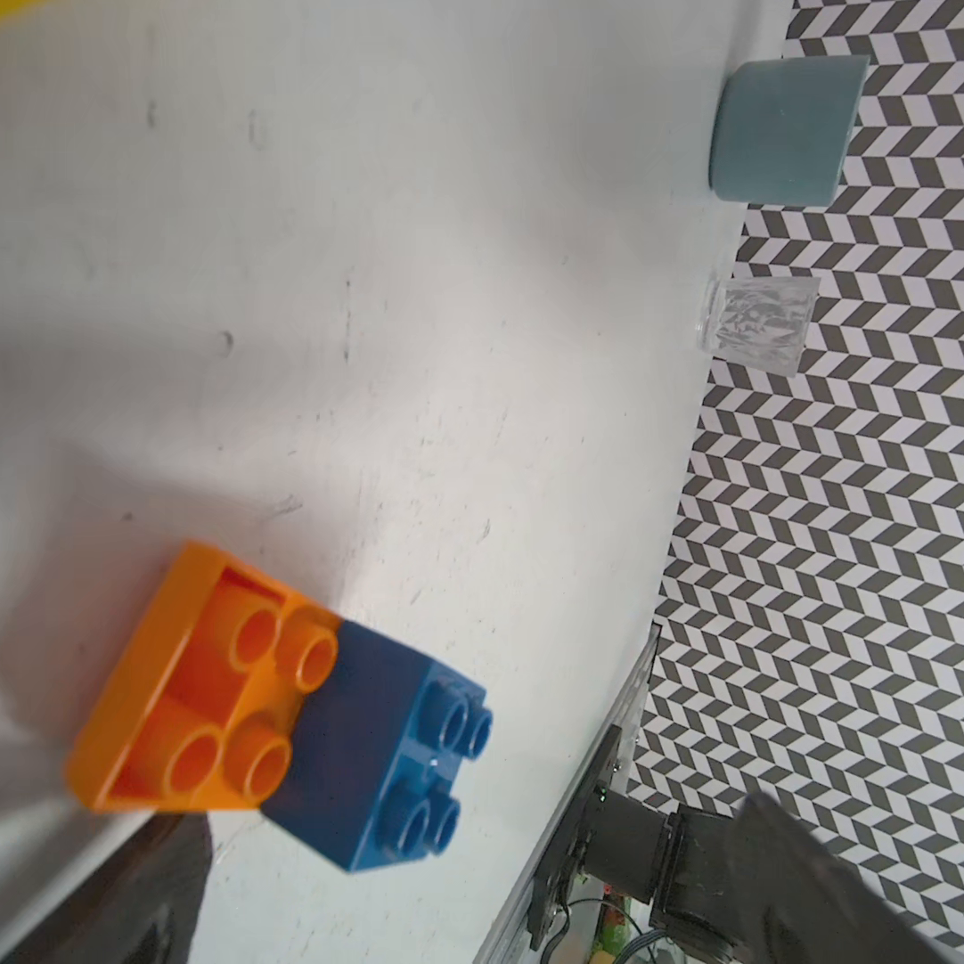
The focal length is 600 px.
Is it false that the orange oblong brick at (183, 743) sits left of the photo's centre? no
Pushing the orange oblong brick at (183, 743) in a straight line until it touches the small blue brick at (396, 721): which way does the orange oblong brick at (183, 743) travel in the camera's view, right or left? right
